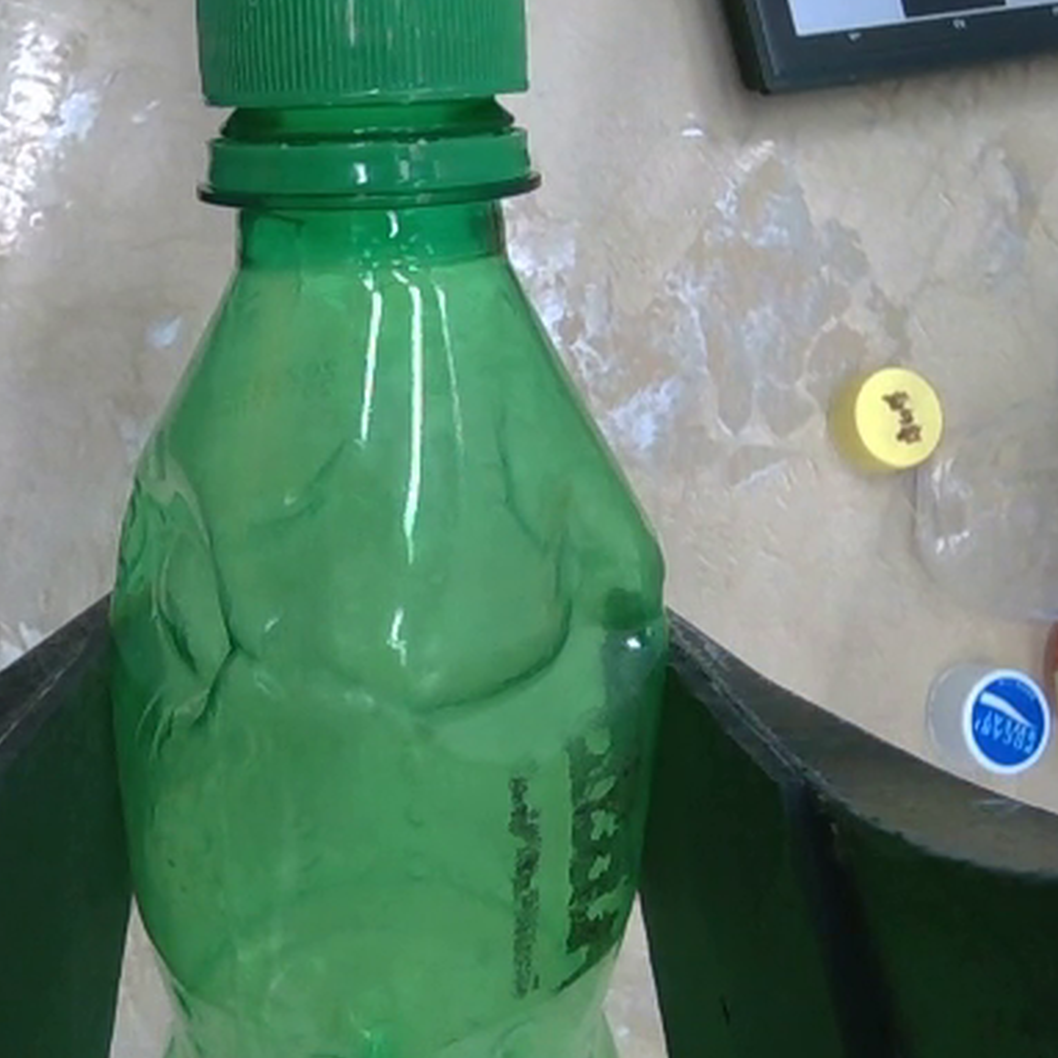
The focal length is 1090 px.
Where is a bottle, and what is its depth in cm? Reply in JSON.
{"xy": [377, 636], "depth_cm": 9.4}
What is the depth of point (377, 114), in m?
0.090
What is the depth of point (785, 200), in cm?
31.8
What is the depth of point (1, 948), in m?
0.086
